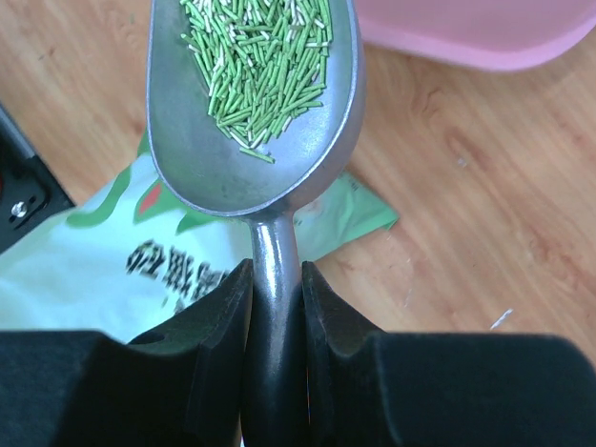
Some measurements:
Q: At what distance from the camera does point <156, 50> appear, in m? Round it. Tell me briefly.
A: Along the camera's viewing axis, point <156, 50> is 0.14 metres out.
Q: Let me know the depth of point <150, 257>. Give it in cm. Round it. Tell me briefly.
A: Looking through the camera, point <150, 257> is about 26 centimetres away.
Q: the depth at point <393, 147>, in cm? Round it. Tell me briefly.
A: The estimated depth of point <393, 147> from the camera is 36 centimetres.
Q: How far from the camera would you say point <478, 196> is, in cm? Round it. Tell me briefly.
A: Point <478, 196> has a depth from the camera of 35 centimetres.
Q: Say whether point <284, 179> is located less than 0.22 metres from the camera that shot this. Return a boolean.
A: True
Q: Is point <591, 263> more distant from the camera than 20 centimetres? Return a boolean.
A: True
